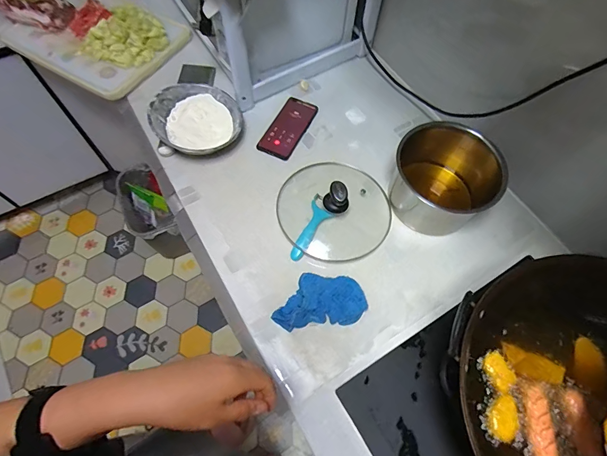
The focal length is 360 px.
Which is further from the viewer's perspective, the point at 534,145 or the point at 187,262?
the point at 187,262

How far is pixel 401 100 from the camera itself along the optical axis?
2.838 ft

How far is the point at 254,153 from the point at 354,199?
233mm

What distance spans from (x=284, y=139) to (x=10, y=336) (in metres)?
1.277

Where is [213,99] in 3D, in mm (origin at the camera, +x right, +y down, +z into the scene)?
(-197, -282, 796)

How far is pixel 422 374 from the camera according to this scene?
581 mm

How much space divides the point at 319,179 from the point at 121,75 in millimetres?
529

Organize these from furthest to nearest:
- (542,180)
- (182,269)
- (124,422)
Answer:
(182,269) → (542,180) → (124,422)

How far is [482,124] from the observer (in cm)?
79.4

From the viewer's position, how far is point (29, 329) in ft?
4.330

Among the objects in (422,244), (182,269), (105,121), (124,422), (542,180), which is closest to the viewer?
(124,422)

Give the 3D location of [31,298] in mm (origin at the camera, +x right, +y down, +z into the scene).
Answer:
(-1010, 263, 1356)

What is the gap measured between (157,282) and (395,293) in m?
1.048

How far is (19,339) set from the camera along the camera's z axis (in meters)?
1.302

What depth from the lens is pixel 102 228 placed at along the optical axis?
1469 mm

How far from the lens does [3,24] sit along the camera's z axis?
33.51 inches

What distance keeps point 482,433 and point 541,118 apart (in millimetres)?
621

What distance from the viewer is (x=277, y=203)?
72.0 centimetres

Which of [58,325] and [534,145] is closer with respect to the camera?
[534,145]

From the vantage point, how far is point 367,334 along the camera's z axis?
2.030ft

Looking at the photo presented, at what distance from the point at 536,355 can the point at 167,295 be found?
1.222 metres

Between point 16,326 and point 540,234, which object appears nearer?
point 540,234

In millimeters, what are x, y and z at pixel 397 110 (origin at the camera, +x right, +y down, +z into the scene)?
(223, -276, 850)
